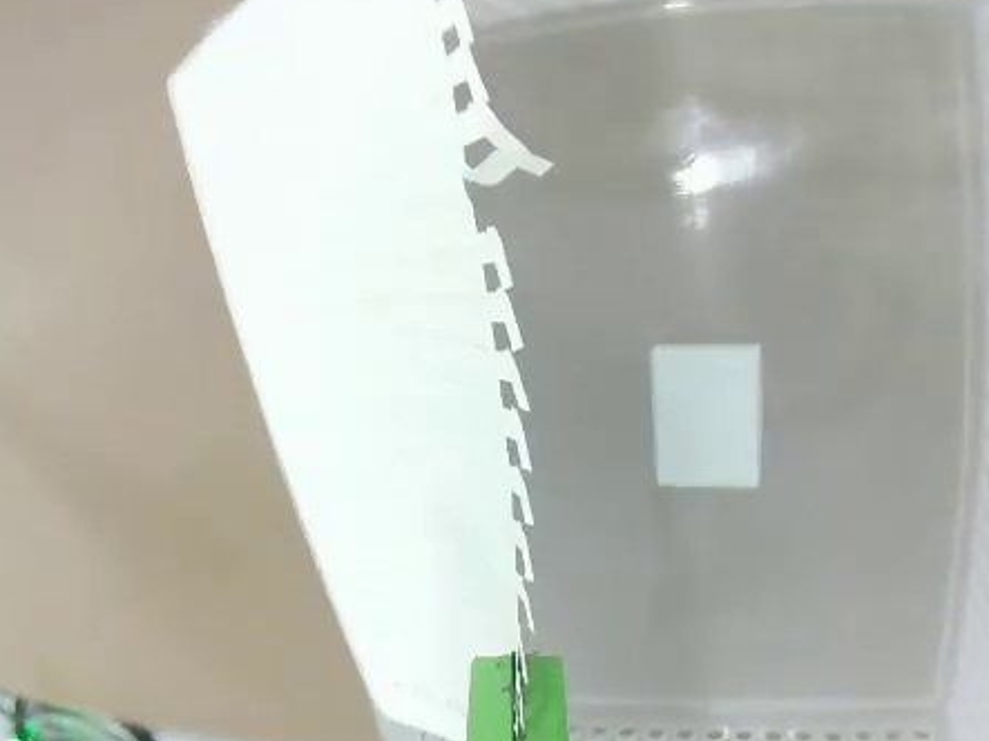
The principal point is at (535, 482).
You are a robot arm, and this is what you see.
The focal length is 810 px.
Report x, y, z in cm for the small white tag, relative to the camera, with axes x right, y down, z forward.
[5.7, -2.2, 26.4]

